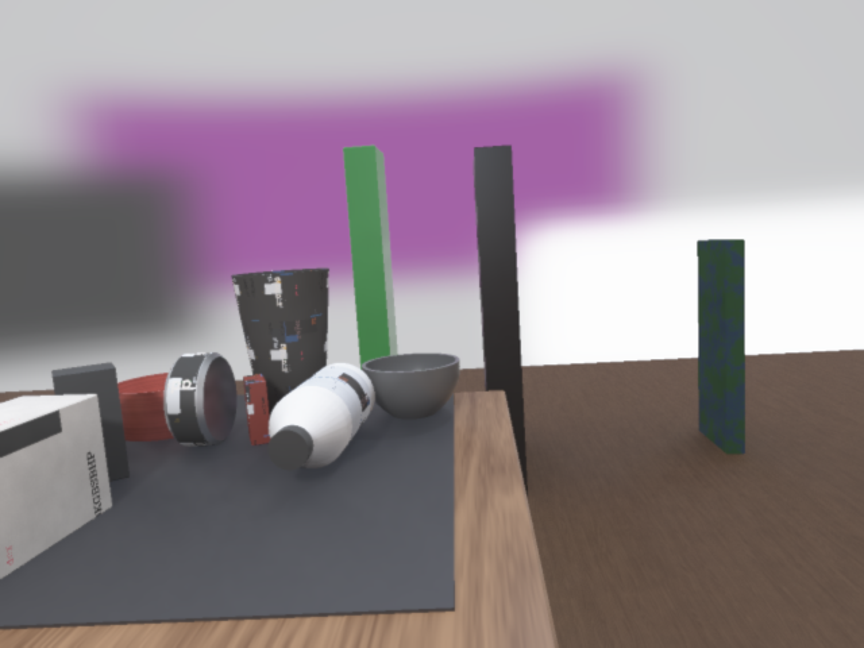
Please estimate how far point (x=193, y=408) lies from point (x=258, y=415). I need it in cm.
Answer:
5.7
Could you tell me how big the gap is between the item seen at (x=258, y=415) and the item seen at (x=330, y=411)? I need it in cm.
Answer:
2.6
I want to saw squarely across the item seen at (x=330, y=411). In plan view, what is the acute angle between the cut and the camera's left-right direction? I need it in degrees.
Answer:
7
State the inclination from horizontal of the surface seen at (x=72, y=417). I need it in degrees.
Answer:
90
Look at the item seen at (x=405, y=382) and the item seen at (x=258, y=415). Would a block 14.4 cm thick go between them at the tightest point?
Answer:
no
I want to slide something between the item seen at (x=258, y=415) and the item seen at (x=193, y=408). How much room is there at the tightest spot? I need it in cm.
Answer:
1.5
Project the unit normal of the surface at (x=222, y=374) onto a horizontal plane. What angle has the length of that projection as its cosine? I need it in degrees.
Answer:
0
